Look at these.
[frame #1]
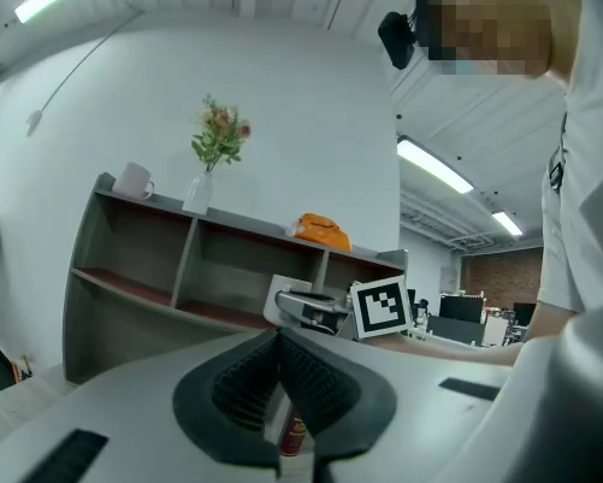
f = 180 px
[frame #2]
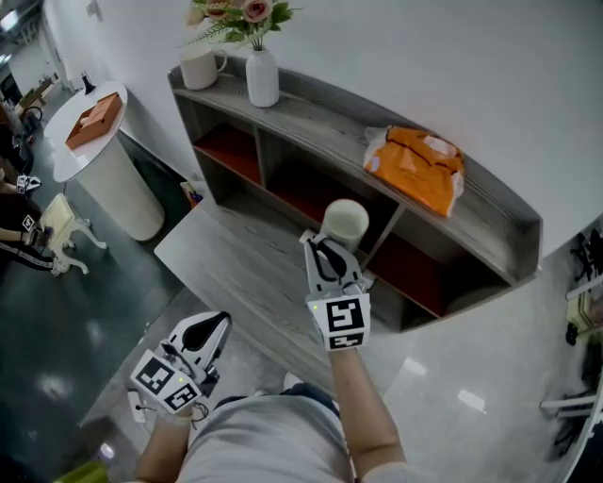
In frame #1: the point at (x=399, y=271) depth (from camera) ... 498 mm
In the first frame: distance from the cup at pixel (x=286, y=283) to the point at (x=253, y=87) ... 788 mm
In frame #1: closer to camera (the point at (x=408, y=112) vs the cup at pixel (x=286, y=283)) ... the cup at pixel (x=286, y=283)
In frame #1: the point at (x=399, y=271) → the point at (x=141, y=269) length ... 746 mm
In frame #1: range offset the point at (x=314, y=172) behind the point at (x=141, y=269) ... 200 mm
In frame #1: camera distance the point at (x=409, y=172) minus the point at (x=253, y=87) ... 1687 mm
